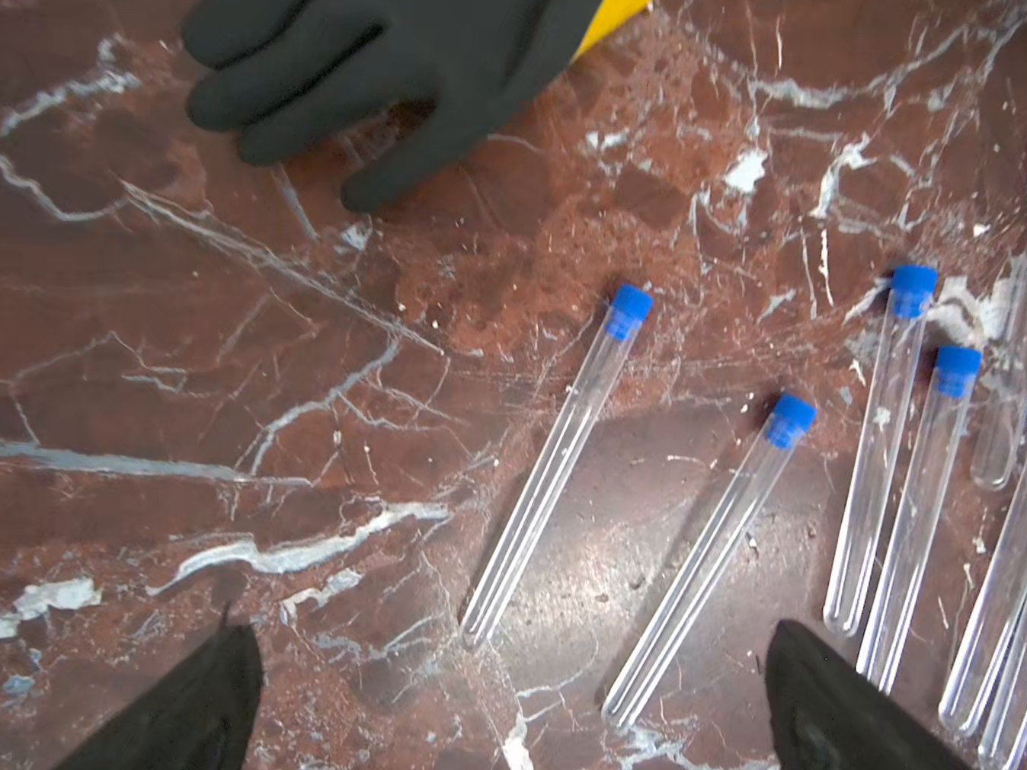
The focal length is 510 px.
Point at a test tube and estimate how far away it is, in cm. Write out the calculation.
Location: (595, 383)
Edges: (465, 645), (639, 290)
Span in the image = √((639 - 465)² + (645 - 290)²) = 395 px
Actual span ≈ 16.1 cm
Distance from the camera = focal length · actual span / span in the image = 510 · 16.1 / 395 = 20.8 cm
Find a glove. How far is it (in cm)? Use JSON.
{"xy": [443, 5], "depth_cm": 19.4}
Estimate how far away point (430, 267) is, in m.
0.216
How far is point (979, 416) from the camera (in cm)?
24.5
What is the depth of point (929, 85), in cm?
23.5
